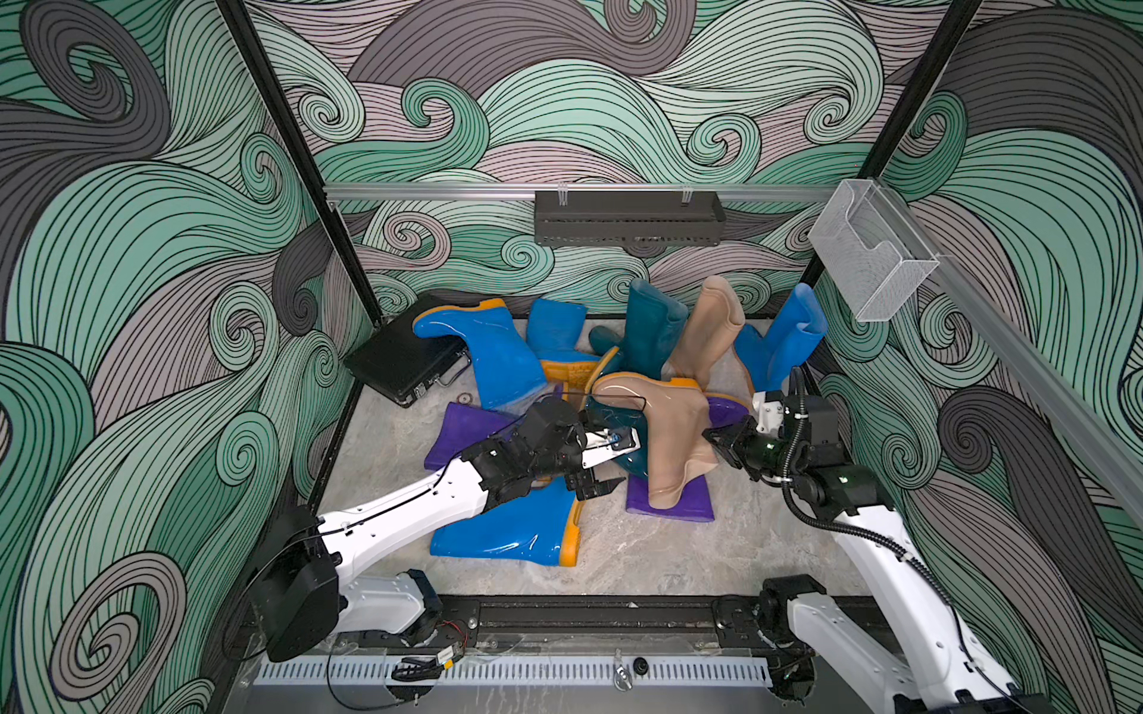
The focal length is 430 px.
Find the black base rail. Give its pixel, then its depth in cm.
(606, 619), 76.5 cm
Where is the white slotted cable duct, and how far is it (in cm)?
(345, 672), 70.9 cm
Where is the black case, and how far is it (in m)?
(405, 365), 1.081 m
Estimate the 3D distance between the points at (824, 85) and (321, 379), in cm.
121.5
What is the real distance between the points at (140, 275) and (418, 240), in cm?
58.5
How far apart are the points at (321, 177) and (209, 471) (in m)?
0.635
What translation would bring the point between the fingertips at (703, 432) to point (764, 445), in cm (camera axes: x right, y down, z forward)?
5.0, -0.3, -12.4
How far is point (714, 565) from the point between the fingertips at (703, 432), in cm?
26.5
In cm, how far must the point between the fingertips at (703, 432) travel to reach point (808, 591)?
27.4
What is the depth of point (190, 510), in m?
0.658
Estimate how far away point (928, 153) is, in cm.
80.8
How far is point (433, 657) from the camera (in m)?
0.724
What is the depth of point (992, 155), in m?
0.690
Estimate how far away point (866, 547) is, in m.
0.475
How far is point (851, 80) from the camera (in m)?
0.811
